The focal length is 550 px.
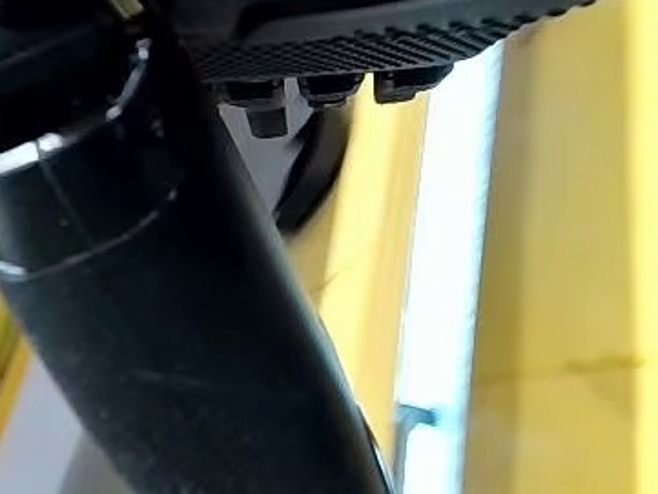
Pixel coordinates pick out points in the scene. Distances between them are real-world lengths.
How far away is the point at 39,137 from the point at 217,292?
0.024 meters

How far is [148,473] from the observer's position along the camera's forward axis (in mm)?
66

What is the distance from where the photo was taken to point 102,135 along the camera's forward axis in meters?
0.050

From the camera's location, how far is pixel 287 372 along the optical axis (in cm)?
6.6

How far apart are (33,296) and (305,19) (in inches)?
1.72

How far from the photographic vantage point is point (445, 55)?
0.079m

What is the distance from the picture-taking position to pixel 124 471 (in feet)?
0.220

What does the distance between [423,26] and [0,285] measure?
0.059 metres

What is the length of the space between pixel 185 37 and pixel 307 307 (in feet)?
0.119

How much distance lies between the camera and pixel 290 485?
7.1 cm

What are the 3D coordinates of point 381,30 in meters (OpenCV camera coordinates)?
(0.007, -0.027, 0.069)

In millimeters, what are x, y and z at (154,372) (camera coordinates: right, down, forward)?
(-20, 14, 60)

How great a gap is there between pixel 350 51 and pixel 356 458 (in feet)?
0.182

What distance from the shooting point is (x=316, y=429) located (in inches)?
2.78

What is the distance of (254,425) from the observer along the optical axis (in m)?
0.066

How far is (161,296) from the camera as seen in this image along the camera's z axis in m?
0.057

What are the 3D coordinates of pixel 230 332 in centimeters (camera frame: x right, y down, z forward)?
(-1.1, 1.0, 6.1)

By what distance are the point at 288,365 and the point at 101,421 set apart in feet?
0.076
